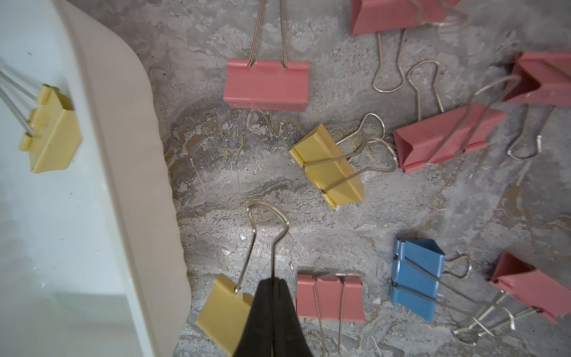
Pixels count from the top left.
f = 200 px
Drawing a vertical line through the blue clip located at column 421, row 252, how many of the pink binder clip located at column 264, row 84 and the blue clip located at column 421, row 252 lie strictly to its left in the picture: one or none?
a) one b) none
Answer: a) one
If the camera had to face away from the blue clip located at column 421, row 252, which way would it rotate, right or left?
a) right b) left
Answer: b) left
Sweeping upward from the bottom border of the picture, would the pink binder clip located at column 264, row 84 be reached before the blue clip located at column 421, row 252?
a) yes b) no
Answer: b) no
